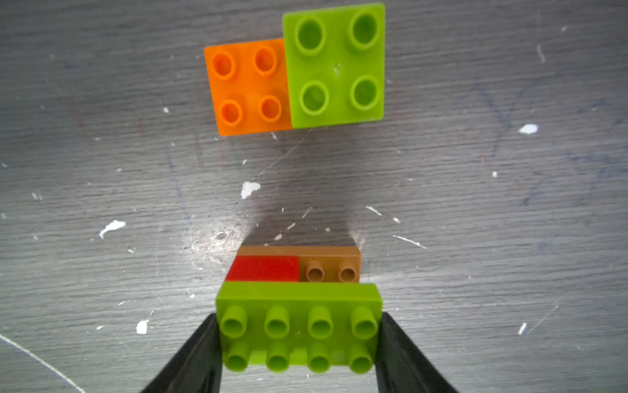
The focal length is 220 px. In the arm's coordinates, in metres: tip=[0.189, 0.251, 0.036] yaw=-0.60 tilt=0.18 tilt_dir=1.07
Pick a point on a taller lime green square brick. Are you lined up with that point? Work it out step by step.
Taller lime green square brick: pixel (334, 40)
Where the gripper would land: (306, 323)
Offset right in the image: about 0.007 m
Offset up in the image: about 0.098 m
Image right, in the arm's axes = (cos(yaw), sin(yaw)) = (cos(-0.60), sin(-0.60)) = (0.825, -0.565)
Image up, in the arm's axes = (-sin(yaw), cos(yaw)) = (0.565, 0.825)
Move = offset right * image right + offset up * image up = 0.007 * (0.825, -0.565) + 0.098 * (0.565, 0.825) = (0.061, 0.077) m
Target = tip + move = (0.189, 0.251) + (0.061, 0.077) = (0.250, 0.328) m
Distance to move = sqrt(0.061^2 + 0.077^2) = 0.098 m
Lined up (within 0.02 m)? 0.098 >= 0.02, so no
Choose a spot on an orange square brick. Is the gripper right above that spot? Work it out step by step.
Orange square brick: pixel (247, 74)
Where the gripper would land: (306, 323)
Offset right in the image: about -0.024 m
Offset up in the image: about 0.094 m
Image right, in the arm's axes = (cos(yaw), sin(yaw)) = (cos(-0.60), sin(-0.60)) = (0.825, -0.565)
Image up, in the arm's axes = (-sin(yaw), cos(yaw)) = (0.565, 0.825)
Move = offset right * image right + offset up * image up = -0.024 * (0.825, -0.565) + 0.094 * (0.565, 0.825) = (0.033, 0.091) m
Target = tip + move = (0.189, 0.251) + (0.033, 0.091) = (0.222, 0.342) m
Distance to move = sqrt(0.033^2 + 0.091^2) = 0.097 m
Lined up (within 0.02 m)? 0.097 >= 0.02, so no
